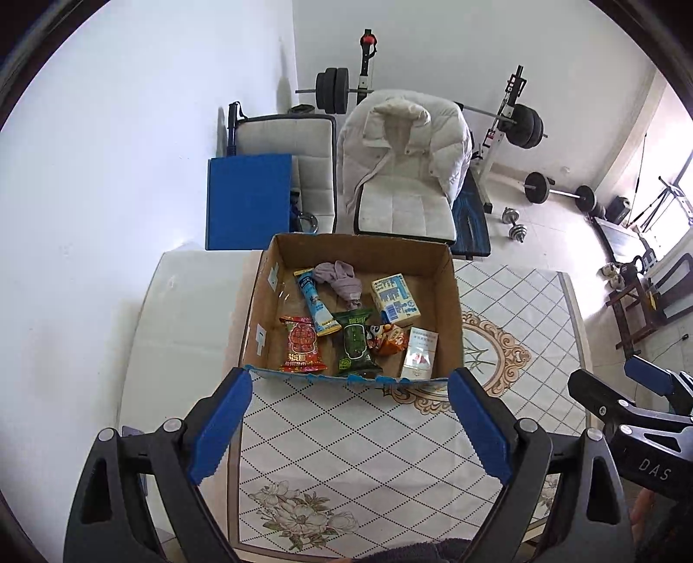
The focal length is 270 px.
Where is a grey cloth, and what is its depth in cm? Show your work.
Position in the image: (338, 274)
Edge pixels: (321, 263), (361, 296)
Span in the image = sqrt((361 - 321)**2 + (296 - 263)**2) = 52 px
Real span ~ 9.9 cm
Distance = focal length * real span / span in the image = 270 * 9.9 / 52 = 51.4 cm
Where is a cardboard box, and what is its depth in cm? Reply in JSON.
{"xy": [424, 264], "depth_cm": 52.0}
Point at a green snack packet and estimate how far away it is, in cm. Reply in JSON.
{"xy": [354, 358], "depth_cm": 43.5}
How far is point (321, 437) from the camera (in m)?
0.409
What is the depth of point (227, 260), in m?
0.578
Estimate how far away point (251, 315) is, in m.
0.397
